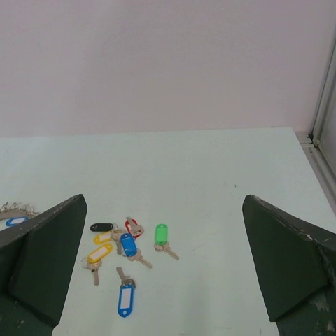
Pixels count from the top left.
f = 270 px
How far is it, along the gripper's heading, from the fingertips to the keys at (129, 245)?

around 0.121 m

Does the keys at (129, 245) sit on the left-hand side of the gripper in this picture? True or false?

true

